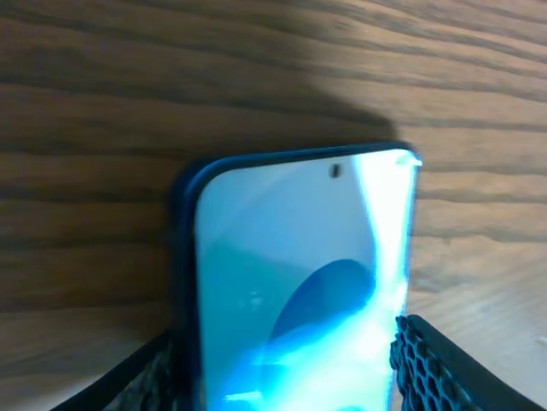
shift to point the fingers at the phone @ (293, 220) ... Right 0.1 centimetres / up 3.0 centimetres.
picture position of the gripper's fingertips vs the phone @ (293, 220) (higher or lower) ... Lower.
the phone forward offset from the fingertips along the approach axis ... 0.6 centimetres.
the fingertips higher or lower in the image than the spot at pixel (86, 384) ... Higher.
